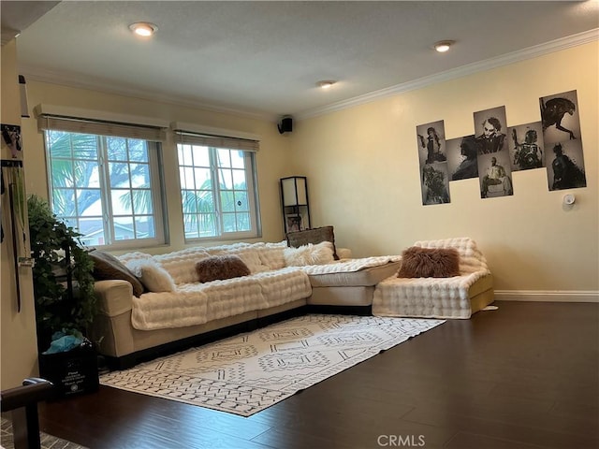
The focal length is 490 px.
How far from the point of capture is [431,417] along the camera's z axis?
2133 millimetres

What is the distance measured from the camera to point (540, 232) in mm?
4785

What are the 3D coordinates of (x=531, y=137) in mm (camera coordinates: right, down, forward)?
(2271, -858, 4801)

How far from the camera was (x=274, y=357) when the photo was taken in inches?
131

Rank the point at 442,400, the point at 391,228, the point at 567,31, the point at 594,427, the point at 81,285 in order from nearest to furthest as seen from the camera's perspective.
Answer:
1. the point at 594,427
2. the point at 442,400
3. the point at 81,285
4. the point at 567,31
5. the point at 391,228

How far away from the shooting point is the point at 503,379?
258cm

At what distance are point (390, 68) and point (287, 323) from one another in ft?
8.96

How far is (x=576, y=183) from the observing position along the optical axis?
457 cm

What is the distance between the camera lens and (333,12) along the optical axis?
3514 mm

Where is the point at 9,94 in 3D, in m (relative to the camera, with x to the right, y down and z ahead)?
(-1.71, -0.77, 2.88)

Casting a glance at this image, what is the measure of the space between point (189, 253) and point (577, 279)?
12.2 feet

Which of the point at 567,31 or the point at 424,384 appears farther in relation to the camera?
the point at 567,31

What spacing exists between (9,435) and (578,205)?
4.72 m

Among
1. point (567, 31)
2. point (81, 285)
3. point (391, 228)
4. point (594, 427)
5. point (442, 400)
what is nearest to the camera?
point (594, 427)

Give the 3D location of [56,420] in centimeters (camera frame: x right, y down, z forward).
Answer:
(-121, 98, 244)

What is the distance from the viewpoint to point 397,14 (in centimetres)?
362

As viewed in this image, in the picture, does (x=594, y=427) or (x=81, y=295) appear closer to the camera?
(x=594, y=427)

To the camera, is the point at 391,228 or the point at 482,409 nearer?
the point at 482,409

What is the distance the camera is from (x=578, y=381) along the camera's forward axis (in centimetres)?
246

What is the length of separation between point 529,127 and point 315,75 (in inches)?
85.6

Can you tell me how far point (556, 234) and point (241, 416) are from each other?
12.2 ft

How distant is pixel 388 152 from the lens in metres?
5.80

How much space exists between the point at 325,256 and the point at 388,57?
2.15 m
